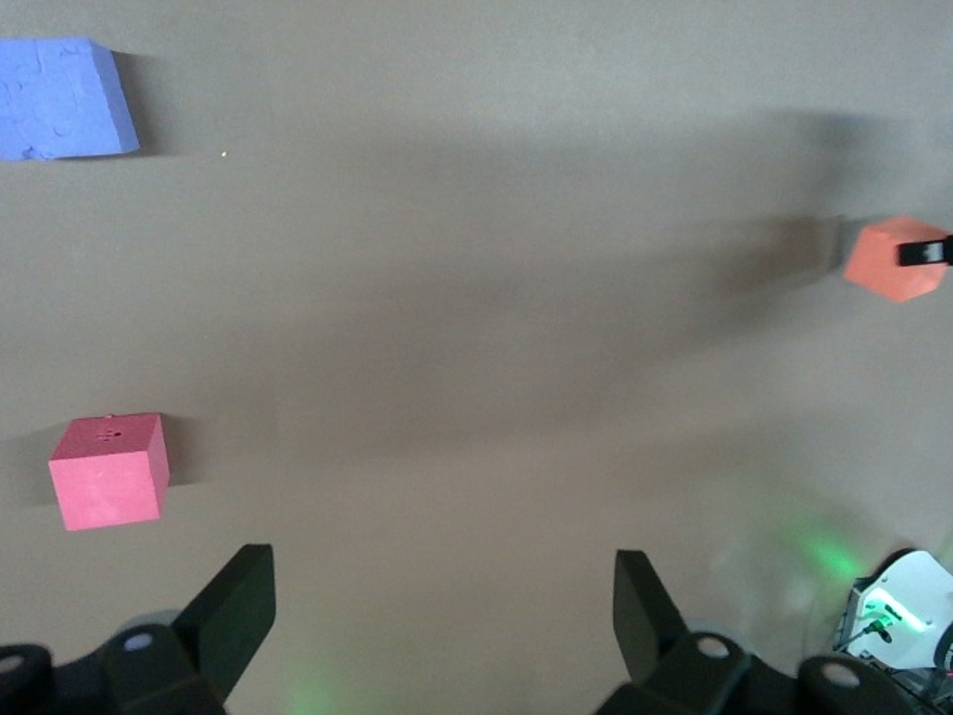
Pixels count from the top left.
Quick check: fingertips to the purple-blue cube at (60, 96), along the approach axis, how far? Answer in a sentence.
Moving straight along its axis, the tool tip reaches the level of the purple-blue cube at (60, 96) after 17.0 centimetres.

What is the projected distance from the fingertips to the red-pink cube at (109, 471) along the approach direction? Answer in a sentence.
The approach-axis offset between the TCP and the red-pink cube at (109, 471) is 23.6 centimetres.

gripper to the purple-blue cube at (60, 96): go left or go right? Answer in a sentence.
In the photo, the purple-blue cube at (60, 96) is found to the left of the gripper.

For alignment with the red-pink cube at (109, 471), is a rightward move of the end effector required? Write 1 for yes and 0 for no.
0

